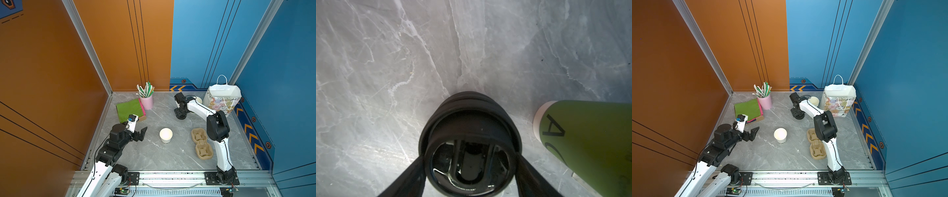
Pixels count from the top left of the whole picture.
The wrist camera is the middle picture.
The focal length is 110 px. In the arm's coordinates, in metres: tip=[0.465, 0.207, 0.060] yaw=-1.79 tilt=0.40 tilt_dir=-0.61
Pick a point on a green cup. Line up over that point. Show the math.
Green cup: pixel (589, 136)
Where the gripper would land: (468, 158)
Offset right in the image ≈ 0.091 m
Offset up in the image ≈ 0.021 m
Image right, in the arm's axes = (cos(yaw), sin(yaw)) = (cos(-1.79), sin(-1.79)) = (-0.217, -0.976)
Image up, in the arm's axes = (-sin(yaw), cos(yaw)) = (0.976, -0.217)
Move = offset right · image right + offset up · image up = 0.091 · (-0.217, -0.976) + 0.021 · (0.976, -0.217) = (0.001, -0.093) m
Goal = tip + move = (0.465, 0.207) + (0.001, -0.093) = (0.466, 0.114) m
Distance to move = √(0.001² + (-0.093)²) = 0.093 m
Lined up to begin with (within 0.02 m)? 0.093 ≥ 0.02, so no
